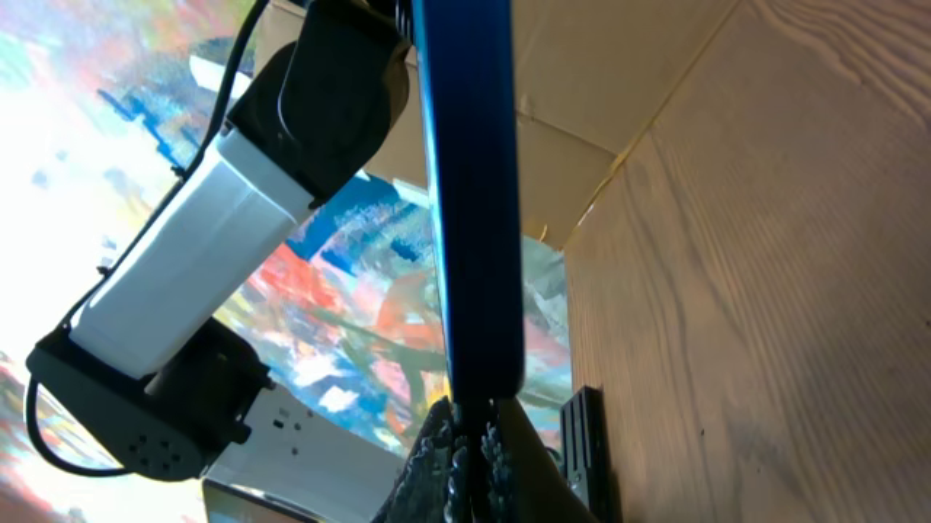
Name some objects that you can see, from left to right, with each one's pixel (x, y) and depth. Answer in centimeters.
colorful abstract painting: [98, 100]; 81.4 cm
black plastic part: [585, 461]; 50.1 cm
cardboard box: [591, 74]; 68.3 cm

